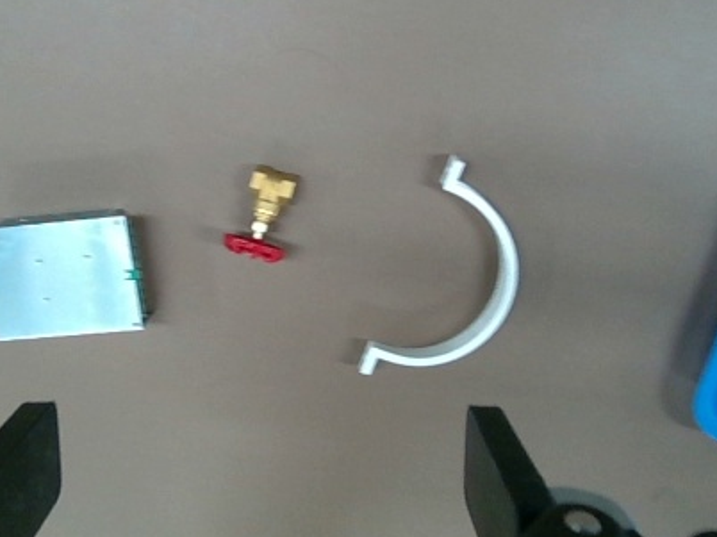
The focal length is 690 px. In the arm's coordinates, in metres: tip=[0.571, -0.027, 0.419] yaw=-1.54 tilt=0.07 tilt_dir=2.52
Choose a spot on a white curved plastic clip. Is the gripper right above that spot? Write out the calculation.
White curved plastic clip: pixel (496, 309)
Spot straight below the gripper: (315, 183)
Gap right in the picture ≈ 0.149 m
Gap up in the picture ≈ -0.106 m
Picture right, in the arm's axes = (cos(yaw), sin(yaw)) = (cos(-1.54), sin(-1.54)) = (0.031, -1.000)
Picture up, in the arm's axes = (-sin(yaw), cos(yaw)) = (1.000, 0.031)
Move = gap right · picture right + gap up · picture up = 0.149 · (0.031, -1.000) + (-0.106) · (1.000, 0.031) = (-0.101, -0.152) m
Target = tip + move = (0.571, -0.027) + (-0.101, -0.152) = (0.470, -0.179) m
Distance to move = √((-0.101)² + (-0.152)²) = 0.182 m
Lined up (within 0.02 m)? 0.182 ≥ 0.02, so no
